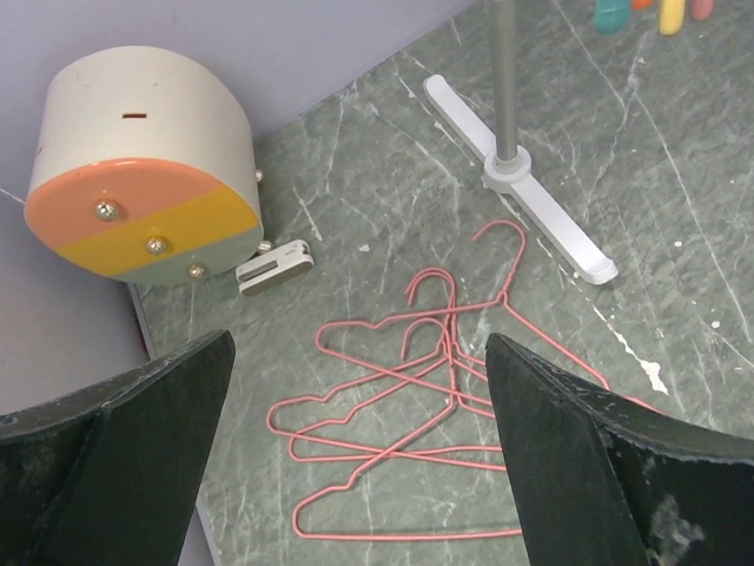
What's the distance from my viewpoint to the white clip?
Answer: The white clip is at a depth of 24 inches.
